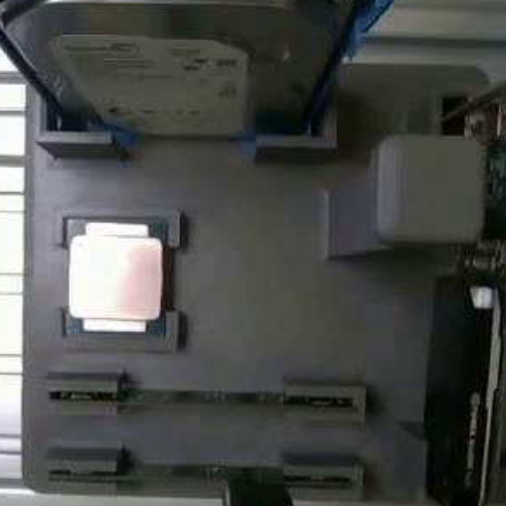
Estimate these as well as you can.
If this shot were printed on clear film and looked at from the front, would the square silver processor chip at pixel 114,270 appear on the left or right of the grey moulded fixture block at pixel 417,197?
left
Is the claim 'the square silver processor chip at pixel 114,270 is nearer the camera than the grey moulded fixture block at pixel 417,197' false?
yes
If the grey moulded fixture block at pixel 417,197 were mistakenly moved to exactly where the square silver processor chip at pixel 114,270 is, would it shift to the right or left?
left
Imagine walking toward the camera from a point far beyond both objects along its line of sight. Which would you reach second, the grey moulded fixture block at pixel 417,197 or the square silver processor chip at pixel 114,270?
the grey moulded fixture block
